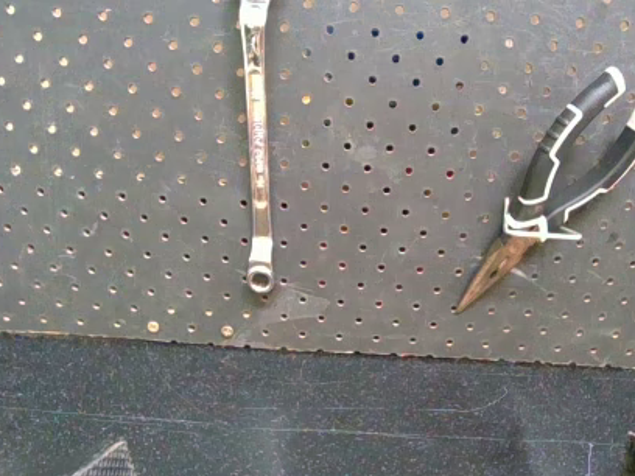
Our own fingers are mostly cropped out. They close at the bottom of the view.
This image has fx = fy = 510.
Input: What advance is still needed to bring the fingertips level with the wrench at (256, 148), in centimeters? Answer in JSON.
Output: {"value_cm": 23.1}
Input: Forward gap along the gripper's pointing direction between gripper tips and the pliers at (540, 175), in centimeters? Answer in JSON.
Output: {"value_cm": 21.7}
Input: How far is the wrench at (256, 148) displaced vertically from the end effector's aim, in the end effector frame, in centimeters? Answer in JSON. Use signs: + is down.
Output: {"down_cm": -1.0}
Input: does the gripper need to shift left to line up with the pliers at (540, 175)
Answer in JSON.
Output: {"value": false}
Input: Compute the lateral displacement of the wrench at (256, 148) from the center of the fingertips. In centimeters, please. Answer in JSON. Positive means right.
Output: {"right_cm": -8.2}
